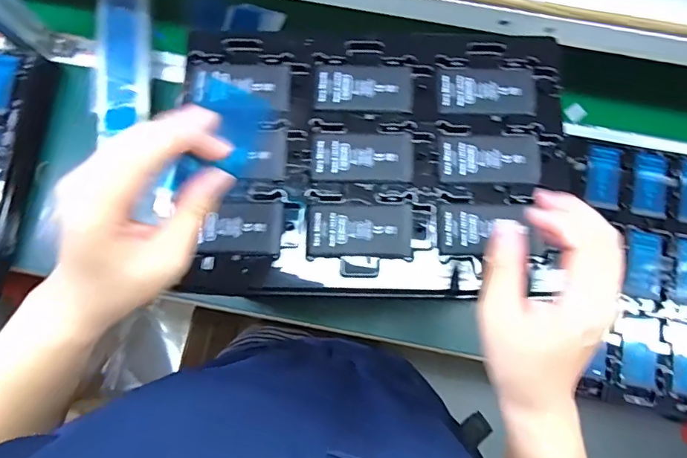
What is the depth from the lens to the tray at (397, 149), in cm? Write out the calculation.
Edge pixels: (181, 95), (560, 95)
Actual size across the line of sight ~ 32.3 cm
Size in pixels = 560 - 181 = 379 px
Focal length ~ 470 px
Distance = focal length * actual size / size in pixels = 470 * 32.3 / 379 = 40.1 cm
